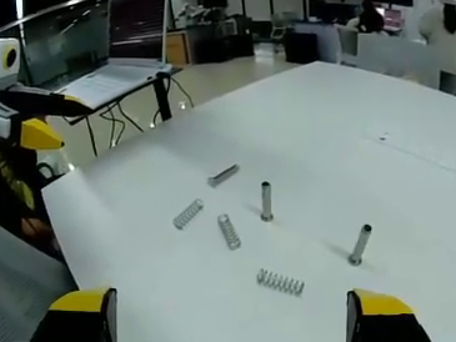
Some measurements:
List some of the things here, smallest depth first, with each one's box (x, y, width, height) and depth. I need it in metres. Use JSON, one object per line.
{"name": "metal bolt", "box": [349, 225, 23, 41], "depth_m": 0.271}
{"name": "metal spring", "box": [257, 268, 48, 28], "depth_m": 0.277}
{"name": "metal spring", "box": [217, 213, 24, 37], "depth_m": 0.334}
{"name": "metal bolt", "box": [261, 181, 13, 41], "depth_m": 0.350}
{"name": "metal spring", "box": [172, 198, 32, 32], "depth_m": 0.377}
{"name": "white chair", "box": [335, 25, 24, 41], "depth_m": 1.900}
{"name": "white chair", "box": [270, 12, 27, 30], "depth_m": 4.667}

